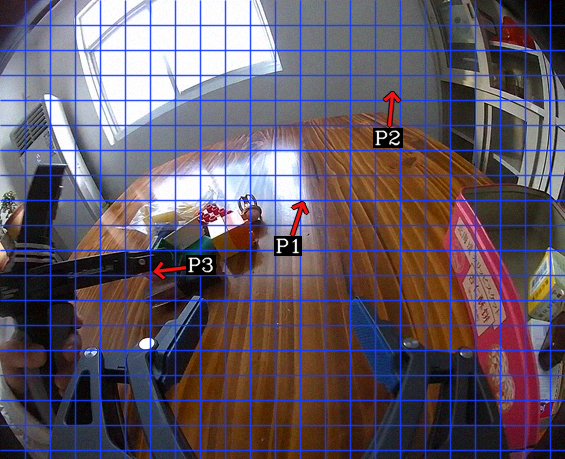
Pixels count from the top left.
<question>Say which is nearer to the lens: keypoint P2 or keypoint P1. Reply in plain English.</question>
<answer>Of keypoint P1 and keypoint P2, the one nearer the lens is keypoint P1.</answer>
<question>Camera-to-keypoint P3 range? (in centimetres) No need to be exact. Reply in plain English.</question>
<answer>From the viewpoint of this photo, keypoint P3 is 20 cm away.</answer>
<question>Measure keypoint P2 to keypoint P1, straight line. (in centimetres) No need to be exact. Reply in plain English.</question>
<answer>distance from keypoint P2 to keypoint P1 is roughly 121 cm</answer>
